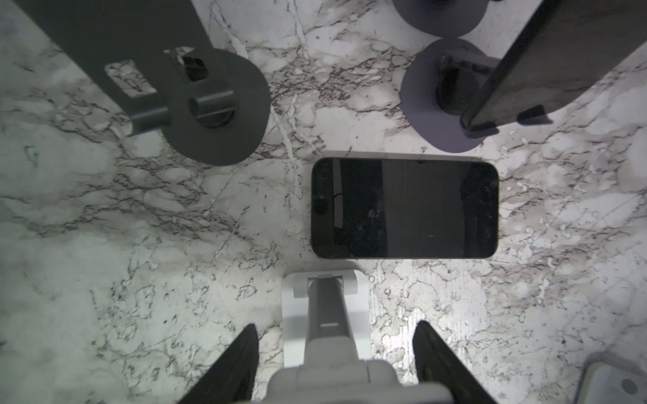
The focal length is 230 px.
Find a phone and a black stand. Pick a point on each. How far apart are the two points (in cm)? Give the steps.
Phone: pixel (392, 208), depth ~ 17.5 cm
Black stand: pixel (207, 105), depth ~ 12.5 cm
Gap across the image ~ 12.7 cm
Depth gap = 17.5 - 12.5 = 5.0 cm
Straight-line distance = sqrt(gap across the image**2 + depth gap**2) = sqrt(12.7**2 + 5.0**2) = 13.6 cm
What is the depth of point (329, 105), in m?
0.180
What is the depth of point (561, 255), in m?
0.187
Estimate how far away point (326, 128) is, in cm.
17.9
